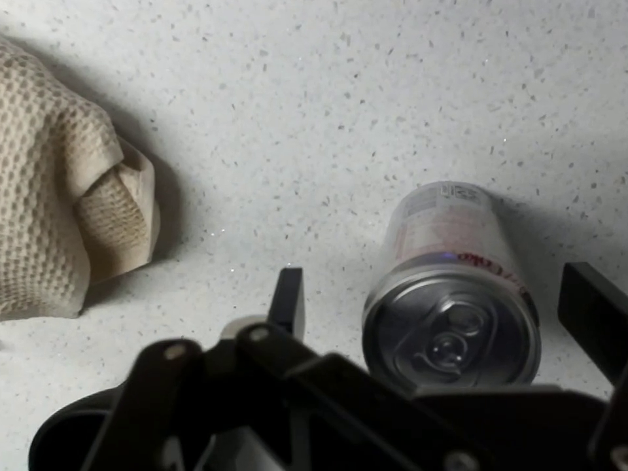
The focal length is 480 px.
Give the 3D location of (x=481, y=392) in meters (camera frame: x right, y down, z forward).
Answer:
(0.034, 0.032, 0.096)

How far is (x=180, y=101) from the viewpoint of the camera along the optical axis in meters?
0.251

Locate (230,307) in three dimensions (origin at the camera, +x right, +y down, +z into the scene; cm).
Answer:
(-4.9, 4.2, 28.6)

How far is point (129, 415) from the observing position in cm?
9.2

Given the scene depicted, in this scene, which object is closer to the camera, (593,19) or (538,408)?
(538,408)

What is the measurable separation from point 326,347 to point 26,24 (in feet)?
0.767

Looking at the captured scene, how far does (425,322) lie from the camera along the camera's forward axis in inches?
5.59

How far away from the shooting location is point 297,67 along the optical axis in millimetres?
231

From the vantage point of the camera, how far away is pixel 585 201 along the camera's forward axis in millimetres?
220

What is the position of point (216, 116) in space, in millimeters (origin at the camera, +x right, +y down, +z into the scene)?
(-49, -61, 249)

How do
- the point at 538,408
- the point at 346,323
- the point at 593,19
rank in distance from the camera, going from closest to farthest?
1. the point at 538,408
2. the point at 593,19
3. the point at 346,323

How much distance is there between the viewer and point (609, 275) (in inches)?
9.01

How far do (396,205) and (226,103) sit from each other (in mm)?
100

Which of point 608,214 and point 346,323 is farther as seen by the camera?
point 346,323

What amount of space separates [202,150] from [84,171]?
57mm

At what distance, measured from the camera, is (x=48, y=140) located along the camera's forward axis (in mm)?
223

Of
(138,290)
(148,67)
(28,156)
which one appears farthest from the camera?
(138,290)

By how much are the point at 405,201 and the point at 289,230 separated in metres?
0.068

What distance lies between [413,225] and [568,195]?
0.301 ft

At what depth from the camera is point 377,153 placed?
0.236m

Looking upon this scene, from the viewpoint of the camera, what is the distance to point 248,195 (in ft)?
0.853

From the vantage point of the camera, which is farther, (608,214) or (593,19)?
(608,214)

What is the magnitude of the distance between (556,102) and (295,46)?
122 mm
